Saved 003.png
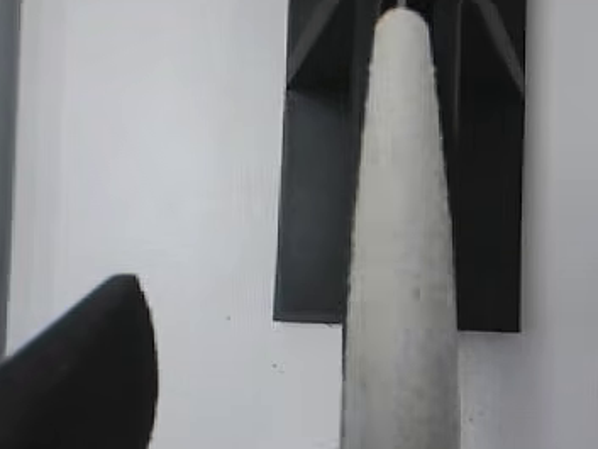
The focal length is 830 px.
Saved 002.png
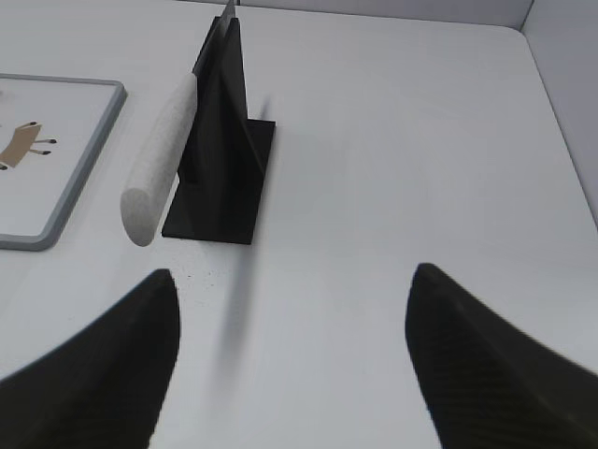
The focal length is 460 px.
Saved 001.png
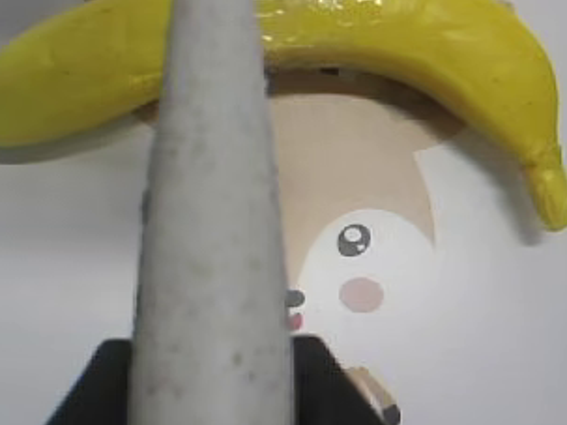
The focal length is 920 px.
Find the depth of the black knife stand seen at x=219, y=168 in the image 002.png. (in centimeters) 37.2 cm.
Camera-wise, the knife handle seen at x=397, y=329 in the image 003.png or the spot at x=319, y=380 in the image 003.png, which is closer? The knife handle seen at x=397, y=329 in the image 003.png.
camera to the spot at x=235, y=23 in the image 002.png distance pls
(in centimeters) 38.7 cm.
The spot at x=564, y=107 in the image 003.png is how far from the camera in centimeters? 26.2 cm.
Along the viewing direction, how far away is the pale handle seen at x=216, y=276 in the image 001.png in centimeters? 9.9 cm.
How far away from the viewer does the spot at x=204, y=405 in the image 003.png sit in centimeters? 27.4 cm.
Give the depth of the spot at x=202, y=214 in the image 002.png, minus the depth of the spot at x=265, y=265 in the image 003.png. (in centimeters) 9.4 cm.
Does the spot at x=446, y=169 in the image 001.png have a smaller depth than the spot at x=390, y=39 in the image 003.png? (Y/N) N.
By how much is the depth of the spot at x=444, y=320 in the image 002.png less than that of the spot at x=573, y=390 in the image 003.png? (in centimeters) 16.5 cm.
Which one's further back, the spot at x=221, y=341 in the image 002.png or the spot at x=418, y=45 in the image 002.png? The spot at x=418, y=45 in the image 002.png.
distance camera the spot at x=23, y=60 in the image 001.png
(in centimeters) 25.2 cm.
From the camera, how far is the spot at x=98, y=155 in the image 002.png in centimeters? 45.3 cm.
